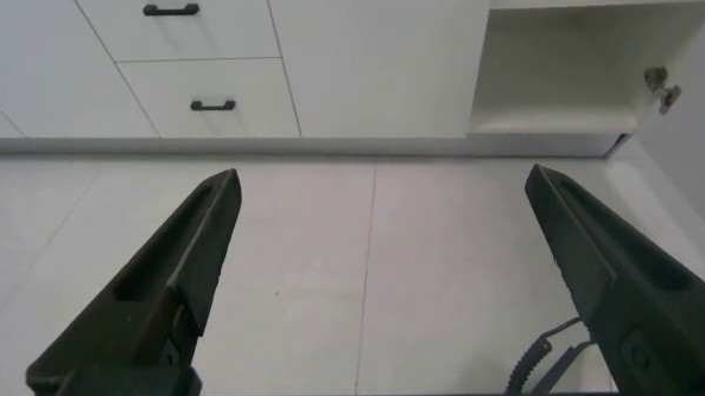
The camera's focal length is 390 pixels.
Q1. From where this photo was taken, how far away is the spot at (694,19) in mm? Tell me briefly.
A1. The camera is 719 mm from the spot at (694,19).

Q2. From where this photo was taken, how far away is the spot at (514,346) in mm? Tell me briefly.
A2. The camera is 718 mm from the spot at (514,346).

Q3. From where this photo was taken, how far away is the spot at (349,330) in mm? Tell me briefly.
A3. The camera is 765 mm from the spot at (349,330).

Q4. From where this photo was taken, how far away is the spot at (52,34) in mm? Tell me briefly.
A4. The camera is 825 mm from the spot at (52,34).

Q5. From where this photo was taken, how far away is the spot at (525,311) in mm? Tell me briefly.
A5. The camera is 761 mm from the spot at (525,311).

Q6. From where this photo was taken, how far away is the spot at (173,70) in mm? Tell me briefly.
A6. The camera is 864 mm from the spot at (173,70).

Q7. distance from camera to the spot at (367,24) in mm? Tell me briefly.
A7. 737 mm, roughly.

